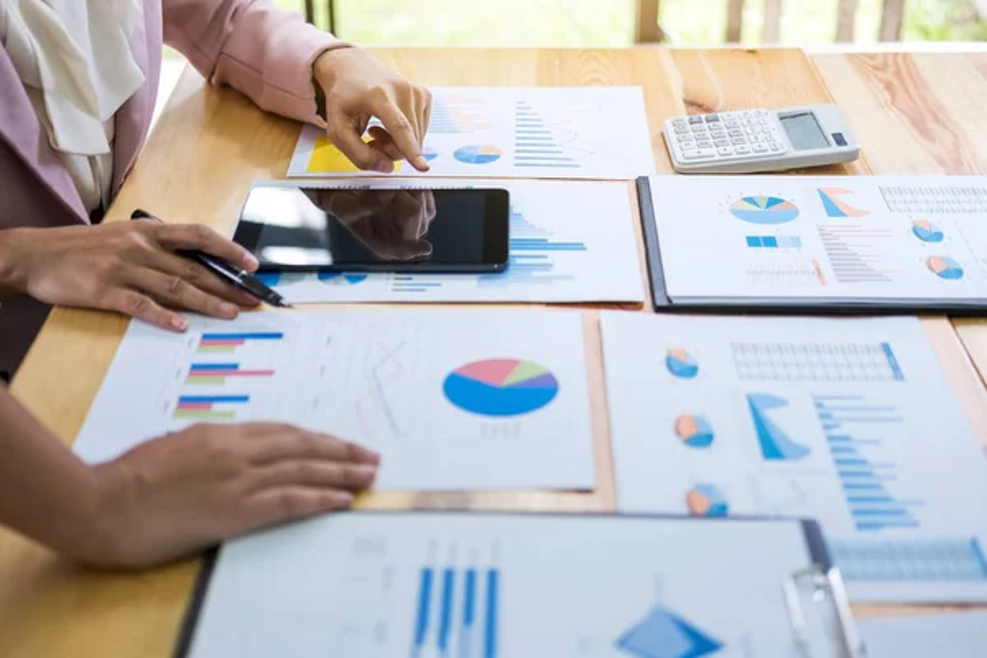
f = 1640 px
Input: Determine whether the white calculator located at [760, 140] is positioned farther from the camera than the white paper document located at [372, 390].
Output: yes
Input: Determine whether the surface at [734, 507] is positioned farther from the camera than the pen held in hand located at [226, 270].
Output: no
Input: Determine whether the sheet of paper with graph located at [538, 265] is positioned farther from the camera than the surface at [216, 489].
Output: yes
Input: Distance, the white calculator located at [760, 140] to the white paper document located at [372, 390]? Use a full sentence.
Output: Between the white calculator located at [760, 140] and the white paper document located at [372, 390], the distance is 16.0 in.
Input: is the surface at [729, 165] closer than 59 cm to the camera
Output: no
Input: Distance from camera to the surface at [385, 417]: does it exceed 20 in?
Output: yes
